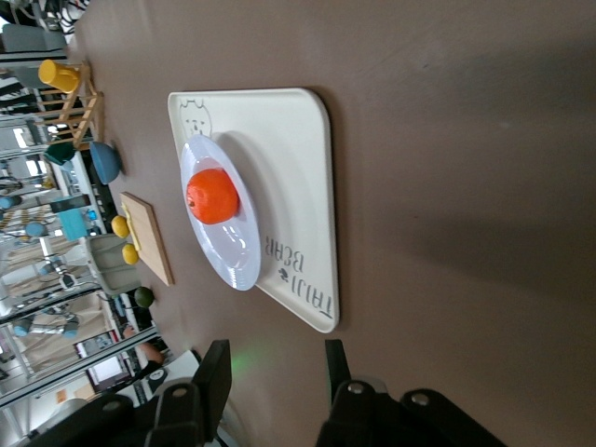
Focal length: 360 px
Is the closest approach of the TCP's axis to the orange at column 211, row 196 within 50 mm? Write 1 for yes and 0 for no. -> 0
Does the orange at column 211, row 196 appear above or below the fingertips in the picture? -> Above.
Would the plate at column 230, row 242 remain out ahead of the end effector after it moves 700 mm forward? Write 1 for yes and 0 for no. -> 0
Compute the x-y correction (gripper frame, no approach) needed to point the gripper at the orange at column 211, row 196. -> Left 99 mm; up 62 mm.
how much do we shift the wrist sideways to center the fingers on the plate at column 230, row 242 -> Left 90 mm.
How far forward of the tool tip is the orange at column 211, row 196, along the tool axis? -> 307 mm.
